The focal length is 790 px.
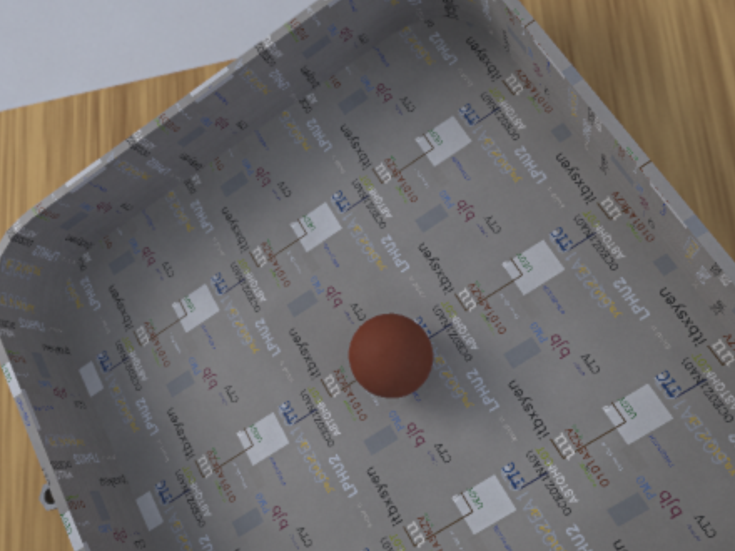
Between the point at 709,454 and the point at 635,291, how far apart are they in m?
0.070

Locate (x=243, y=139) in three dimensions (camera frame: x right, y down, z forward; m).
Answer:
(-0.065, -0.071, 0.405)

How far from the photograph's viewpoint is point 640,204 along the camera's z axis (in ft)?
1.096

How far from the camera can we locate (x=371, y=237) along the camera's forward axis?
37.9 centimetres

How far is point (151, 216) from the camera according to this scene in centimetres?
41.1

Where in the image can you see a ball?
(391, 356)

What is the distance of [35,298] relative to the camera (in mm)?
394

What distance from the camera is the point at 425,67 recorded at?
1.274 ft

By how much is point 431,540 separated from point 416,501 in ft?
0.055

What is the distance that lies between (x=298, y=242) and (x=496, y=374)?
11.3 centimetres

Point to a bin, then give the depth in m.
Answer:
(540, 304), 0.355 m

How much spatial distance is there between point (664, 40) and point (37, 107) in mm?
336

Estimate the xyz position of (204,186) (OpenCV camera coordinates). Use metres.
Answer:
(-0.085, -0.046, 0.406)

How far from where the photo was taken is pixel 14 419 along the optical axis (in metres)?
0.412

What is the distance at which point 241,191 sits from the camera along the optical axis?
1.314 feet

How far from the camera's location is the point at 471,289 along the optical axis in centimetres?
36.4
